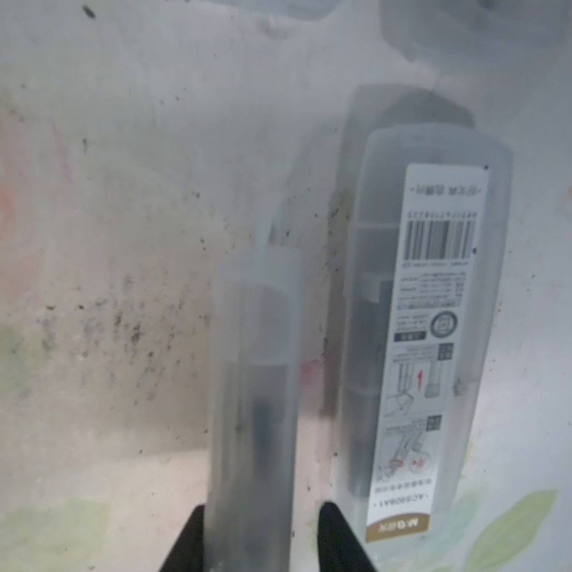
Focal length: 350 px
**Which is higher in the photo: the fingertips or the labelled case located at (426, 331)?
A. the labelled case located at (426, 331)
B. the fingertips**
A

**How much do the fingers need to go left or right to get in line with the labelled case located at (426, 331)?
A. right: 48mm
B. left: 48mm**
A

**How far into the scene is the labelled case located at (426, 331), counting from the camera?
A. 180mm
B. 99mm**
B

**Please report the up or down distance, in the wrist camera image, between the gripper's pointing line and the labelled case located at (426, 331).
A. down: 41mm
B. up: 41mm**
B

